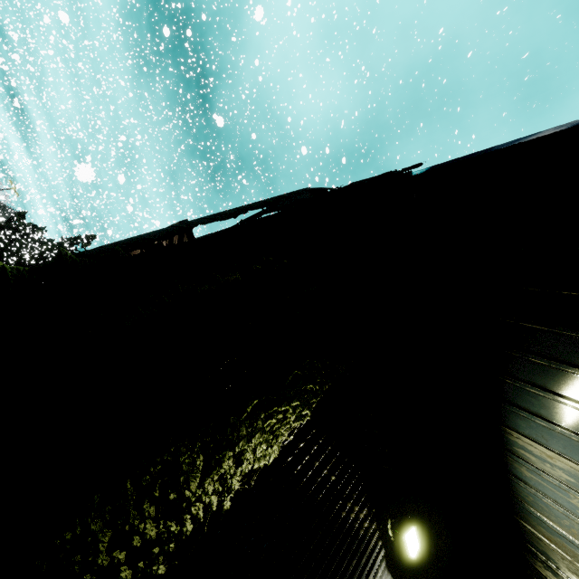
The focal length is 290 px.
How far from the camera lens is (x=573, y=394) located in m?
3.34

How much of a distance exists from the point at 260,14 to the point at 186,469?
13.7 feet

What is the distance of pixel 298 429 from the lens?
2740 mm

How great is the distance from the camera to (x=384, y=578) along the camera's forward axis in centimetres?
374

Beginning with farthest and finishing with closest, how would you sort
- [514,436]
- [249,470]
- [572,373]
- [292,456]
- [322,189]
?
[514,436] → [572,373] → [322,189] → [292,456] → [249,470]

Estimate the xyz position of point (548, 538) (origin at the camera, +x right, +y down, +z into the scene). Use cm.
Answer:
(397, 382, 443)

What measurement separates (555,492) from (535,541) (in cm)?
147

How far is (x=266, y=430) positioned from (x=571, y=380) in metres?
3.56

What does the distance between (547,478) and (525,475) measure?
38 cm

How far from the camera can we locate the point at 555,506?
412 cm

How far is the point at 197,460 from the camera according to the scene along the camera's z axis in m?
1.83

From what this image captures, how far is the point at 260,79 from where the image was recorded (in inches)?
448

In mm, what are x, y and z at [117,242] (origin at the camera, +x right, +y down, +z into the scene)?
(-1080, -292, 1813)

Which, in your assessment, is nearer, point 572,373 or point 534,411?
point 572,373

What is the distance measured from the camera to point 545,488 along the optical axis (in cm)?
414

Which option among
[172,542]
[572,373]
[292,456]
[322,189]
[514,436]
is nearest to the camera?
[172,542]

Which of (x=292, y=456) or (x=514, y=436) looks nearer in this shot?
(x=292, y=456)

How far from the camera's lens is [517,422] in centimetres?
416

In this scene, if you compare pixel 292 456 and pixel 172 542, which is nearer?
pixel 172 542

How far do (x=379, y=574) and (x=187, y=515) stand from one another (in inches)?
133

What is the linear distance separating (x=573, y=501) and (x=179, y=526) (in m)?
5.08

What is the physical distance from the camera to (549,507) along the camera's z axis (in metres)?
4.20

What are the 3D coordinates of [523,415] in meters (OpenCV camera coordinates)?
(3.25, 1.76, 4.03)
